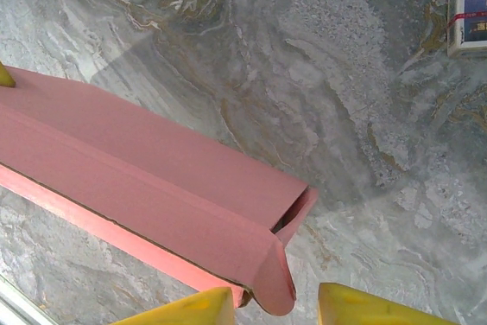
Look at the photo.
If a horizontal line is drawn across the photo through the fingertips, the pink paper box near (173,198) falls above it.
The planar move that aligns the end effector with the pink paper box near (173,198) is 34 millimeters left and 15 millimeters up.
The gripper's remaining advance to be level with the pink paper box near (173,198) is 31 millimeters.
